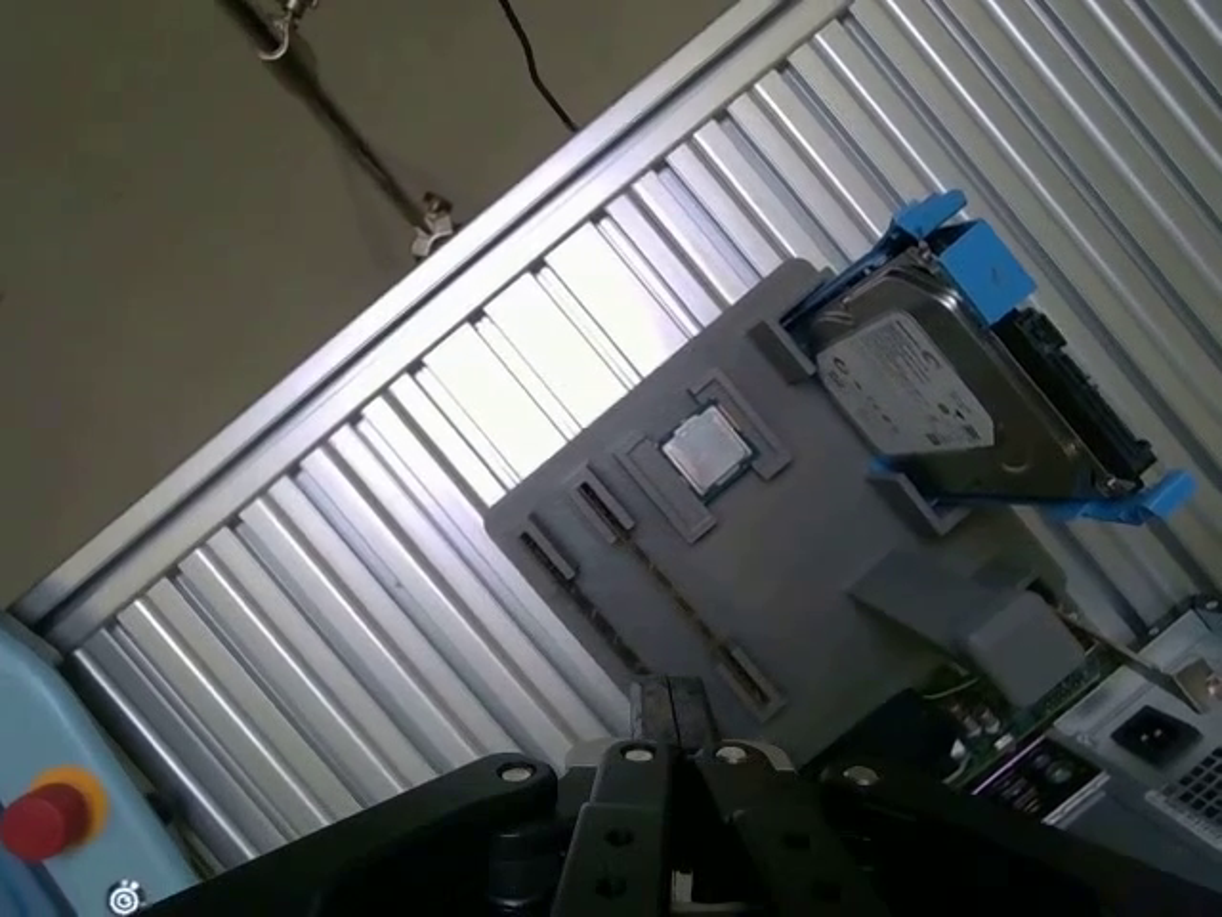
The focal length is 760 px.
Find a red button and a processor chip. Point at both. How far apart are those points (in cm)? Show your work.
Red button: pixel (44, 822), depth ≈ 31.7 cm
Processor chip: pixel (707, 447), depth ≈ 35.7 cm
Offset in the image plane ≈ 32.7 cm
Depth offset = 35.7 - 31.7 = 4.0 cm
Total distance = √(offset in the image plane² + depth offset²) = √(32.7² + 4.0²) = 32.9 cm
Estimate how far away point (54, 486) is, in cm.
108.4
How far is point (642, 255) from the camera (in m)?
0.375
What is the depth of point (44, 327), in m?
1.080
